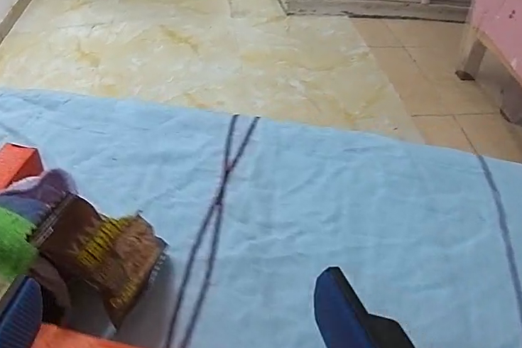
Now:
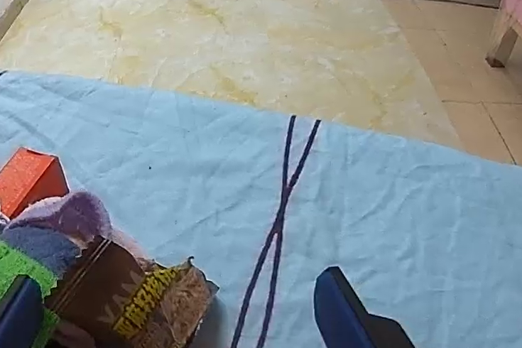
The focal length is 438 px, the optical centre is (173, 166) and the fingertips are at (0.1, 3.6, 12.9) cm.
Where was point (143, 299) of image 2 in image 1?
[101, 238]
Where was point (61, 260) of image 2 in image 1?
[38, 216]
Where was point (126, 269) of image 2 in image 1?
[88, 215]
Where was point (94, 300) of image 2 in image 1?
[62, 238]
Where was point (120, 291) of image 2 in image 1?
[83, 232]
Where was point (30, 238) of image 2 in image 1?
[14, 202]
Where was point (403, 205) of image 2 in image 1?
[329, 180]
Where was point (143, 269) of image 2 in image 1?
[101, 217]
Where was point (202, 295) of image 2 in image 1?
[151, 243]
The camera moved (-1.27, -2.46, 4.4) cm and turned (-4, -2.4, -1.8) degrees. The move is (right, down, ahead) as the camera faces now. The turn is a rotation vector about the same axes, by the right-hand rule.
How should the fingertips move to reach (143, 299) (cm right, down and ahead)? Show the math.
In image 1: (101, 238)
Lens distortion: small
With the camera's turn undone = (101, 238) rotated by (4, 2.4, 1.8) degrees = (119, 205)
Shift in y = 205 - 299 = -94 px
Pixels from centre = 205 - 166 = 39 px
Depth = (focal length * move down - pixels from centre * move ahead) / shift = (438 * (-2.46) - 39 * 4.4) / (-94) = (-1077.48 - 171.6) / (-94) = -1249.08 / (-94) = 13.3 cm
Right of the camera ~ -1.0 cm
Down from the camera ~ 4.2 cm
From the fingertips = (right, down, depth) - fingertips = (-1.0, 4.2, 13.3) - (0.1, 3.6, 12.9) = (-1.1, 0.6, 0.4) cm
Is that point where the fingertips would close? yes
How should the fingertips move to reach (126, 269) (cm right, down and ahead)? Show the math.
In image 1: (88, 215)
Lens distortion: small
With the camera's turn undone = (88, 215) rotated by (4, 2.4, 1.8) degrees = (106, 182)
Shift in y = 182 - 269 = -87 px
Pixels from centre = 182 - 166 = 16 px
Depth = (focal length * move down - pixels from centre * move ahead) / shift = (438 * (-2.46) - 16 * 4.4) / (-87) = (-1077.48 - 70.4) / (-87) = -1147.88 / (-87) = 13.2 cm
Right of the camera = (x - centre x) * depth / focal length = (126 - 173) * 13.2 / 438 = -1.4 cm
Down from the camera = (y - centre y) * depth / focal length = (269 - 166) * 13.2 / 438 = 3.1 cm
From the fingertips = (right, down, depth) - fingertips = (-1.4, 3.1, 13.2) - (0.1, 3.6, 12.9) = (-1.5, -0.5, 0.3) cm
Is that point where the fingertips would close? yes
